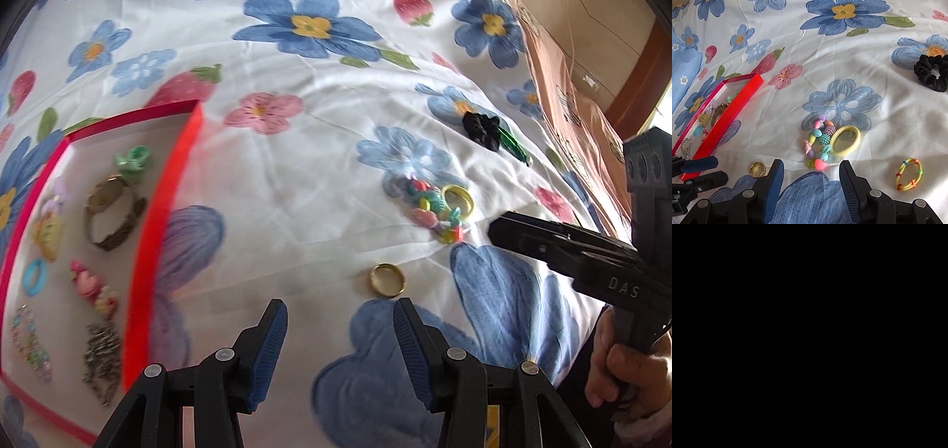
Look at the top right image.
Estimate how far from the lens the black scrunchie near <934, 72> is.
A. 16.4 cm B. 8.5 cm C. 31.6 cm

A

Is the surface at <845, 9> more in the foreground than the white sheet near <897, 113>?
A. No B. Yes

A

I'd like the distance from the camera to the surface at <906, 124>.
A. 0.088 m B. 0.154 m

B

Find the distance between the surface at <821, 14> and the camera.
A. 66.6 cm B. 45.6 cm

B

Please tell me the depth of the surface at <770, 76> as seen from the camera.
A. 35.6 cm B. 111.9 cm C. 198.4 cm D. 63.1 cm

A

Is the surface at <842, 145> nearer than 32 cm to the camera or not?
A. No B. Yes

B

